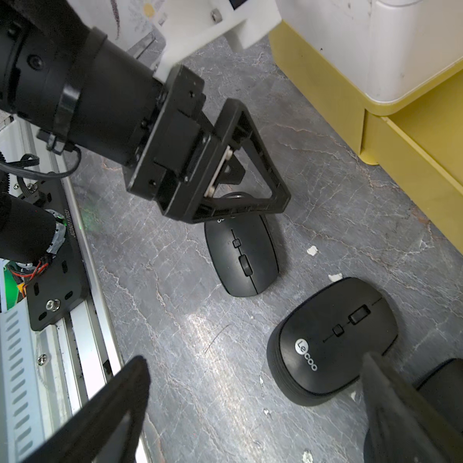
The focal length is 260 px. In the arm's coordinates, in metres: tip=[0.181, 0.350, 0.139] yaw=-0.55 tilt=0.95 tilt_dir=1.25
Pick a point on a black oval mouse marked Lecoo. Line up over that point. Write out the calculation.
Black oval mouse marked Lecoo: at (331, 340)
Where the gripper would land: (291, 367)
Error right in the picture ≈ 0.028 m
Error up in the picture ≈ 0.016 m
Picture right, in the arm's axes = (cos(yaw), sin(yaw)) = (cos(-0.55), sin(-0.55)) = (0.853, -0.523)
Picture up, in the arm's axes = (-sin(yaw), cos(yaw)) = (0.523, 0.853)
Move = error right * picture right + error up * picture up = 0.028 * (0.853, -0.523) + 0.016 * (0.523, 0.853) = (0.032, -0.001) m
Goal = tip + move = (0.181, 0.350) + (0.032, -0.001) = (0.213, 0.349) m
Length of the move = sqrt(0.032^2 + (-0.001)^2) = 0.032 m
Lined up already (within 0.02 m)? 0.032 >= 0.02, so no
